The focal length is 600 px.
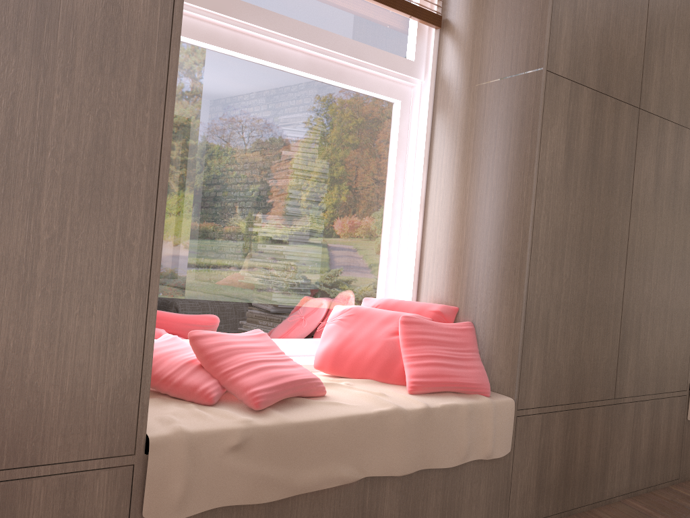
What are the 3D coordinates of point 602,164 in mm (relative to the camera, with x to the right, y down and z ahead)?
(1103, -405, 2557)

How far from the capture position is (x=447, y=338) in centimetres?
236

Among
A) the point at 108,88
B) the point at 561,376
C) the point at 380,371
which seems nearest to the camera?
the point at 108,88

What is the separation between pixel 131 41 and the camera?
4.64 ft

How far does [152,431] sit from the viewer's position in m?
1.51

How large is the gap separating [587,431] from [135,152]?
2179 mm

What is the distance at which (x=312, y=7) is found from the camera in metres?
2.45

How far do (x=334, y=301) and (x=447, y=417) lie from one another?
80 centimetres

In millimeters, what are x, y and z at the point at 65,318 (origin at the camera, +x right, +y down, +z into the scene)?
(-638, 136, 1362)

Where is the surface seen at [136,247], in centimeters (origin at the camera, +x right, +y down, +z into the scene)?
(-50, -3, 145)

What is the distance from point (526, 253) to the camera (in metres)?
2.30

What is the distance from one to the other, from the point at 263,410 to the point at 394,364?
0.68 metres

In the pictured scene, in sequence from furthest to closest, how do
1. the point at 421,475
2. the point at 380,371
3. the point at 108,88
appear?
the point at 380,371, the point at 421,475, the point at 108,88

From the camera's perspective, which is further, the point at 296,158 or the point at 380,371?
the point at 296,158

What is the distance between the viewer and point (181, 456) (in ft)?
4.96

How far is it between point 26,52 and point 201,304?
3.93 feet

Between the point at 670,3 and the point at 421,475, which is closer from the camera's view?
the point at 421,475

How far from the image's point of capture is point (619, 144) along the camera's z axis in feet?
8.61

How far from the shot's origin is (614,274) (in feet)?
8.70

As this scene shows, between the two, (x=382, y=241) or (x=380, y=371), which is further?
(x=382, y=241)

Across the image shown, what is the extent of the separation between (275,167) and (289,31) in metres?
0.54

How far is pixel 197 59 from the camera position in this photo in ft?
7.38

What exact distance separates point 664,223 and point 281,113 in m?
1.90
